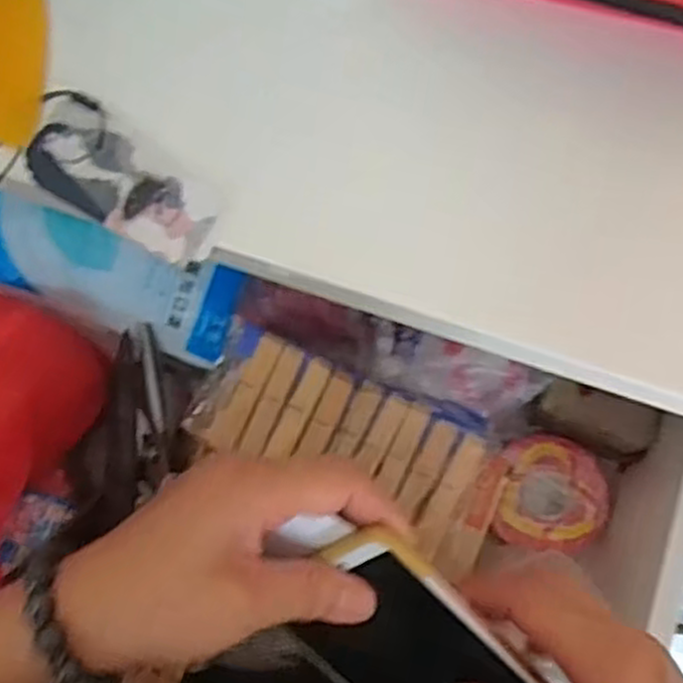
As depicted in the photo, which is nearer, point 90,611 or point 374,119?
point 90,611

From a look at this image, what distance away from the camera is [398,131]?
47.5 cm

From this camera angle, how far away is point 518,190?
19.67 inches

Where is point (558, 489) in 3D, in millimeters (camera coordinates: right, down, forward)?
(140, 97, 510)

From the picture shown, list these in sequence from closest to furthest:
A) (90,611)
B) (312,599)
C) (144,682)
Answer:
(90,611) < (312,599) < (144,682)

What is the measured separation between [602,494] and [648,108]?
0.24m

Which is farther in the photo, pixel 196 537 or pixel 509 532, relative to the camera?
pixel 509 532

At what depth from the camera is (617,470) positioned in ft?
1.67

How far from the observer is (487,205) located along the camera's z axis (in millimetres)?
503

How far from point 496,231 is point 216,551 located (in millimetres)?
313

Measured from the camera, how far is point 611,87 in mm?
481

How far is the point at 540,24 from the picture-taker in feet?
1.54

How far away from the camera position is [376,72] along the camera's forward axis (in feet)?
1.50

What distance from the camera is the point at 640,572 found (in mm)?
438

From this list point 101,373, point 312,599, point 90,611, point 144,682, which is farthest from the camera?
point 101,373

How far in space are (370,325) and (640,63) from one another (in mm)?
216

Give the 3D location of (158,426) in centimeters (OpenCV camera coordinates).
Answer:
(-11.1, 5.1, 46.6)

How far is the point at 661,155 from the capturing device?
48.9 cm

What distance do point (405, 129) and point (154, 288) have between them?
178mm

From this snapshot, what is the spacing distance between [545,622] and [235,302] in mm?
266

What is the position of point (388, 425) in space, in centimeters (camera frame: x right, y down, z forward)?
(2.5, 4.5, 42.1)

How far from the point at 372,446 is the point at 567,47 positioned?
259 mm

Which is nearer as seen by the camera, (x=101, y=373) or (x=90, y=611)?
(x=90, y=611)
